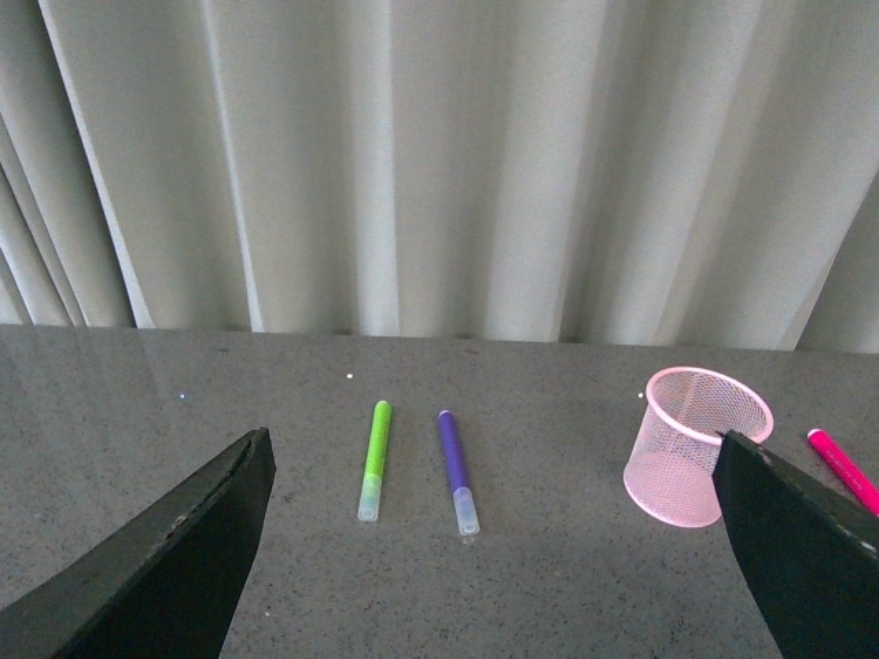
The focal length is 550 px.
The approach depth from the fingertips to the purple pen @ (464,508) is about 23 cm.
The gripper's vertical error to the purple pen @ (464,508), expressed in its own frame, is 26 cm down.
